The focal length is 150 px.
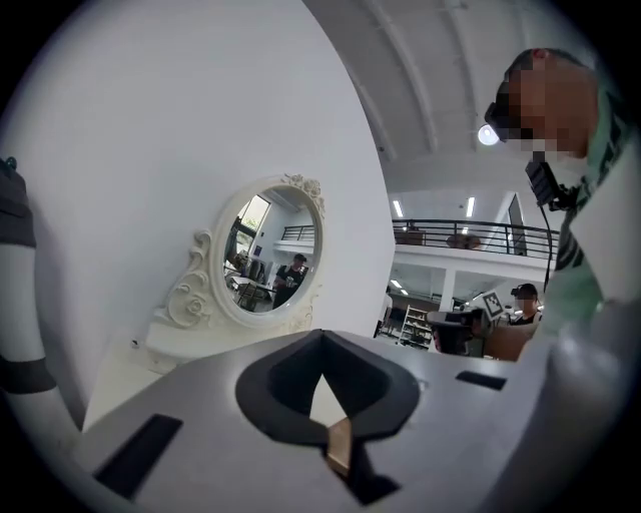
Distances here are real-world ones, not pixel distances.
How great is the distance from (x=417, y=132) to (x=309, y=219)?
5673mm

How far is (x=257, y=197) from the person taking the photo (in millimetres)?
533

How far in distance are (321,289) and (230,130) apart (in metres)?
0.835

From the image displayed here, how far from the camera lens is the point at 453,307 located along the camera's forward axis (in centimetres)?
255.9

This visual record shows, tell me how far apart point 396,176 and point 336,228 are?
222.14 inches

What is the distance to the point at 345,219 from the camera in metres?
0.951

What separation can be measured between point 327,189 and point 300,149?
0.824ft

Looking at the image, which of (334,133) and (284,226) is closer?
(284,226)

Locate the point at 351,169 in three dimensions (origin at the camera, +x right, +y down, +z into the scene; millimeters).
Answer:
(218, -617, 964)

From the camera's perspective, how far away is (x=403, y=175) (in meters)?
4.749

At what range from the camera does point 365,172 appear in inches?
44.53

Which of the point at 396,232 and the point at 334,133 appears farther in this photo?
the point at 396,232

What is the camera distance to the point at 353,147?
0.966 meters

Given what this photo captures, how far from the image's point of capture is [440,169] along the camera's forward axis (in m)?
3.929

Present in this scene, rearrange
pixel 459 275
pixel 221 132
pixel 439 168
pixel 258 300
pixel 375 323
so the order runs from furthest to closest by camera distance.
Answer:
pixel 439 168 → pixel 459 275 → pixel 375 323 → pixel 258 300 → pixel 221 132

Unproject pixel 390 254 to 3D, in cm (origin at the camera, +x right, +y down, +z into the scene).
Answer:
(92.9, -3.2, 189.4)

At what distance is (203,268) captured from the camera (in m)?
0.411
